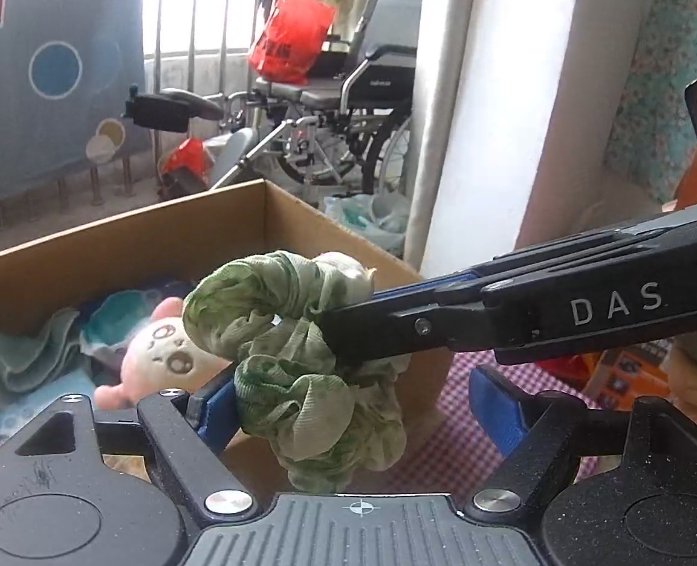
Checking: how far is the spot at pixel [586, 275] from the spot at pixel [43, 202]?
A. 122 cm B. 289 cm C. 188 cm
C
In this picture, how far from the camera is the green scrunchie at [302, 356]?
A. 23 cm B. 13 cm C. 42 cm D. 75 cm
B
Let me know the depth of the spot at pixel [206, 363].
A. 31 cm B. 14 cm C. 47 cm D. 21 cm
A
